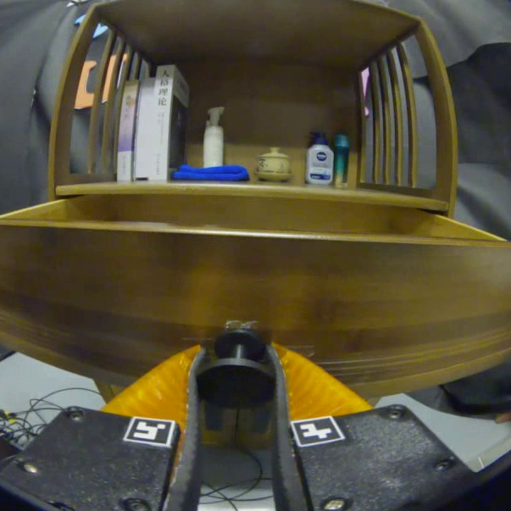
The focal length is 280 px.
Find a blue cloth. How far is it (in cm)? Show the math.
Location: (223, 173)
Edge pixels: (175, 172), (248, 173)
Span in the image = sqrt((248 - 175)^2 + (173 - 172)^2) = 73 px
Real span: about 14.0 cm
Depth = focal length * real span / span in the image = 280 * 14.0 / 73 = 53.7 cm
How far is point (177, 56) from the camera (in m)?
0.520
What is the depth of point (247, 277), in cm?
15.1
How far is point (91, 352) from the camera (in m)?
0.167
